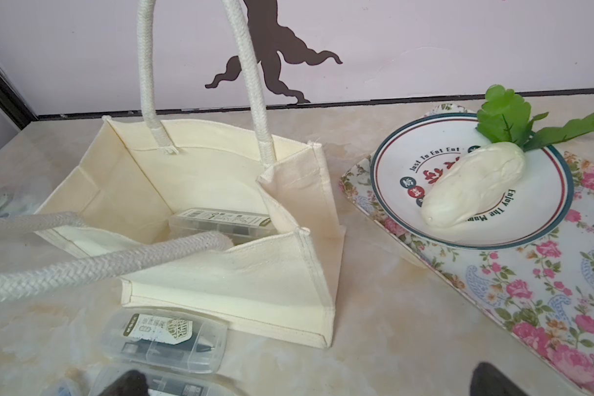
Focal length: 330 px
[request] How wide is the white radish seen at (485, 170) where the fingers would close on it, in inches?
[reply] roughly 2 inches
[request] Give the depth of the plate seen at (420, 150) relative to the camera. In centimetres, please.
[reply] Depth: 42 centimetres.
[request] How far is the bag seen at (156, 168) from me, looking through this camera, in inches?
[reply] It's about 14 inches away.
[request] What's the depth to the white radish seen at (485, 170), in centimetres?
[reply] 33 centimetres from the camera.
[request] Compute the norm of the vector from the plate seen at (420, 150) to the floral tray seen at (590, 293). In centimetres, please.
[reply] Close to 22 centimetres.
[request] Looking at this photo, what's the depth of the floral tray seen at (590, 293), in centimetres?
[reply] 28 centimetres or so.
